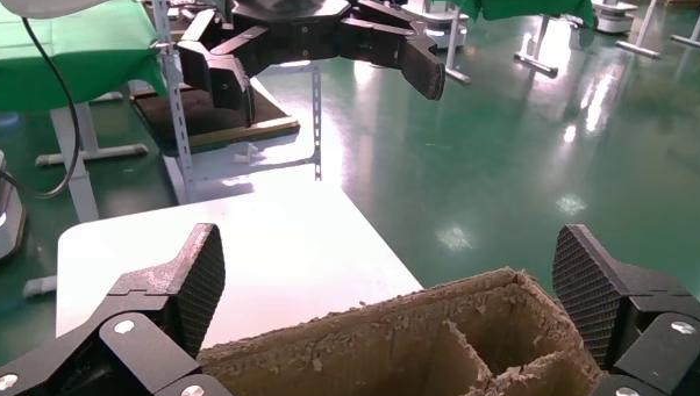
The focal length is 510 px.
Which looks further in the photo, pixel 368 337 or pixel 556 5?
pixel 556 5

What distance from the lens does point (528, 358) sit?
0.51 meters

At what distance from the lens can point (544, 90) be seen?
406.4cm

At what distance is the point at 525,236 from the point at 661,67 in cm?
357.0

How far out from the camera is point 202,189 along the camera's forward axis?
1.90 metres

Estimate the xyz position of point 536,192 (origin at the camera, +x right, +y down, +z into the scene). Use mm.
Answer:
(986, -30, 2665)

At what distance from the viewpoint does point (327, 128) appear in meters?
3.24

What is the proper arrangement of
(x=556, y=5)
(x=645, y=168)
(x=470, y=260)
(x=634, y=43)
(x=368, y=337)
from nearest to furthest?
(x=368, y=337) < (x=470, y=260) < (x=645, y=168) < (x=556, y=5) < (x=634, y=43)

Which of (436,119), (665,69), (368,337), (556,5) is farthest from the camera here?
(665,69)

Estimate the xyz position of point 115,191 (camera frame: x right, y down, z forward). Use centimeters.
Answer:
(-109.4, -3.2, 237.4)

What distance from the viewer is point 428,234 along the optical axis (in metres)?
2.30

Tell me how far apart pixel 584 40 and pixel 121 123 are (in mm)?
4840

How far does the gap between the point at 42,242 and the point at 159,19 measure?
1110 millimetres

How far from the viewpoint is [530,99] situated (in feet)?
12.72

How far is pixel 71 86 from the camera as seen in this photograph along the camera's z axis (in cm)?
136.0

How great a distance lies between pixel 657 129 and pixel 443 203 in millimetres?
1992

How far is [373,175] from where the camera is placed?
272.6 cm

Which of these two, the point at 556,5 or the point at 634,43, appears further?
the point at 634,43

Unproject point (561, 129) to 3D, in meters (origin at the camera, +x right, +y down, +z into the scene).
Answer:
(1.427, -0.463, 3.411)

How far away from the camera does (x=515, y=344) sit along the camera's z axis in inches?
20.59

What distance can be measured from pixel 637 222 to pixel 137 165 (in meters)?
2.52

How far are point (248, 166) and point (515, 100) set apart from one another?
2.63 meters

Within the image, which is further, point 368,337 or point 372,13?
point 368,337
